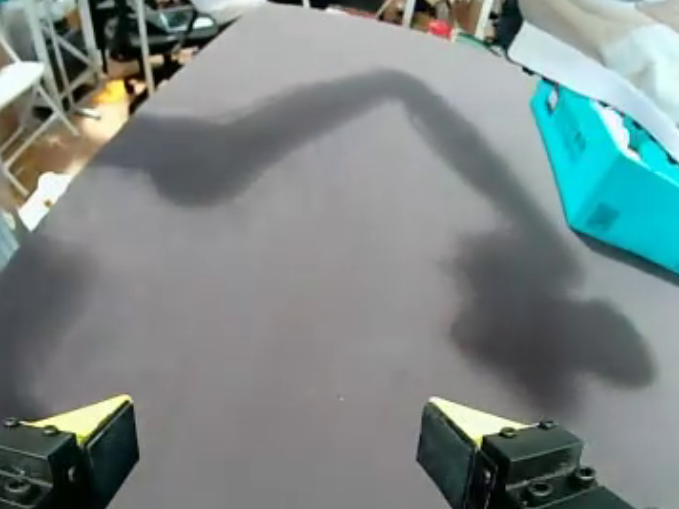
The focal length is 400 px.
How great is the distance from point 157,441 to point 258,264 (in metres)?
0.192

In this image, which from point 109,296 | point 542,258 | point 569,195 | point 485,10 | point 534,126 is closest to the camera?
point 109,296

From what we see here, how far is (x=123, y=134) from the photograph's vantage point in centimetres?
47.9

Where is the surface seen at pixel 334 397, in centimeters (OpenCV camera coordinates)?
(-0.2, 11.7, 31.6)

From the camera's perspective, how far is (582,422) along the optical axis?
0.330 metres

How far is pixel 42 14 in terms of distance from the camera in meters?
1.241

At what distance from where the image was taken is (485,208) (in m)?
0.490

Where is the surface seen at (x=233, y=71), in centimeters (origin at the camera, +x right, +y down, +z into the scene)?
(-17.1, -31.3, 61.6)

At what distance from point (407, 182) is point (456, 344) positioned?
0.219 m

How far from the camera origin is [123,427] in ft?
0.304

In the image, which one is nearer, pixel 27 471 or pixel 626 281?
pixel 27 471

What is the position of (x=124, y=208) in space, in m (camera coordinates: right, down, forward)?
(-0.237, -0.052, 0.400)

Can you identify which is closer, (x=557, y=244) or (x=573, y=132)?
(x=557, y=244)

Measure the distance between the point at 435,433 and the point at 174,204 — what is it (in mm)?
389

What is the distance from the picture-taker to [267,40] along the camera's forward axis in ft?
2.342

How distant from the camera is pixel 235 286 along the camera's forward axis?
364 mm

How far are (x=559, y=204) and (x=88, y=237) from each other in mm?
618

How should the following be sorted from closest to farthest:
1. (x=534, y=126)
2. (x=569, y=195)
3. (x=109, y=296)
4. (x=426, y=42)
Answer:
(x=109, y=296) → (x=569, y=195) → (x=534, y=126) → (x=426, y=42)

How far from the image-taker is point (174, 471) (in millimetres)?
254

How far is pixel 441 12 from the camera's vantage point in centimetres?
269.8

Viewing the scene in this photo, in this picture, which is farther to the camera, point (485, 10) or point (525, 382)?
point (485, 10)

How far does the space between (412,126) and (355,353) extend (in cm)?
37.5

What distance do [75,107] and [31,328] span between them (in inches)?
76.85
